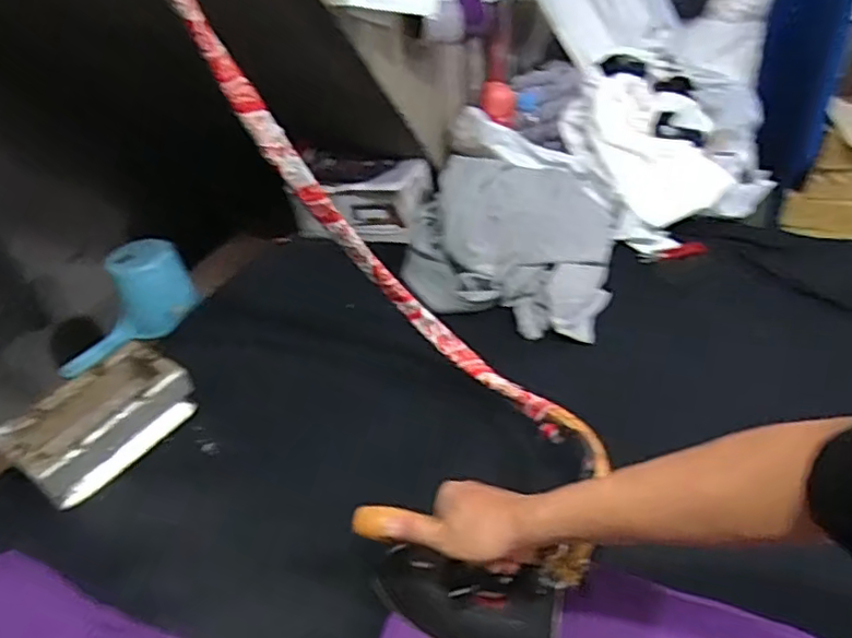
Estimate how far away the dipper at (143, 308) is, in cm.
112.3
